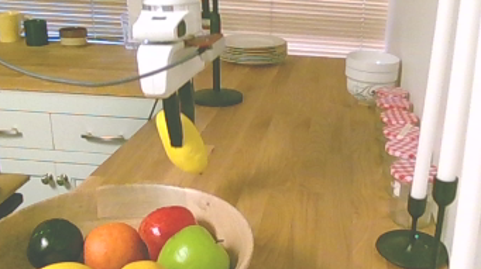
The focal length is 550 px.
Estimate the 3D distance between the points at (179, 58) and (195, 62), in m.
0.07
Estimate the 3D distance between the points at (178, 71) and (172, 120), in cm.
8.3
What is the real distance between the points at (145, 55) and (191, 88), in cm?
14.5
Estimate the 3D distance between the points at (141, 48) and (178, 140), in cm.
16.9
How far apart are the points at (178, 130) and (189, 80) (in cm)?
8.6
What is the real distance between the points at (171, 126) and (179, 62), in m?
0.10
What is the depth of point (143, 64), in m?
0.77
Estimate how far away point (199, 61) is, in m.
0.92
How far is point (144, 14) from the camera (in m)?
0.80
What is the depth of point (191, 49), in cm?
88.4
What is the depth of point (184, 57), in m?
0.85
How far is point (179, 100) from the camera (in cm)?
85.2
